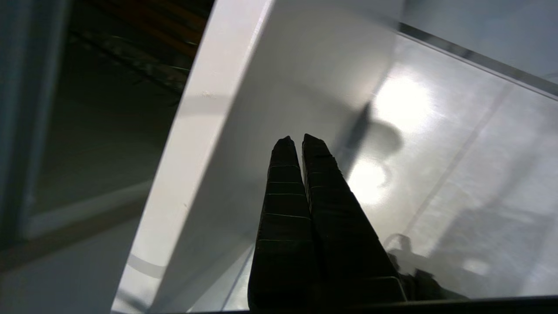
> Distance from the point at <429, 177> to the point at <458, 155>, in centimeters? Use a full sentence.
distance from the point at <458, 155> to the point at <429, 177> is roughly 9.6 centimeters
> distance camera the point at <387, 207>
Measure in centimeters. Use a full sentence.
From the viewpoint of this photo, the point at <387, 207> is 85.5 centimeters away.
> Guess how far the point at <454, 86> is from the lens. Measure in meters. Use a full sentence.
The camera is separated from the point at <454, 86> by 0.734 meters.
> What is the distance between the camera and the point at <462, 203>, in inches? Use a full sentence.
The depth of the point at <462, 203> is 30.7 inches.
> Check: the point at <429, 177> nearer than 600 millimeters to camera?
No.
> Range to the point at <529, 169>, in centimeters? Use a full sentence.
The camera sees the point at <529, 169> at a depth of 70.9 centimeters.
